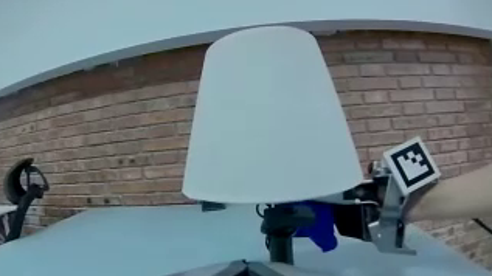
i wonder if the shade @ (269, 127) is wider than 6 cm Answer: yes
depth from camera for the shade @ (269, 127)
No need to be exact. Answer: Around 21 cm.
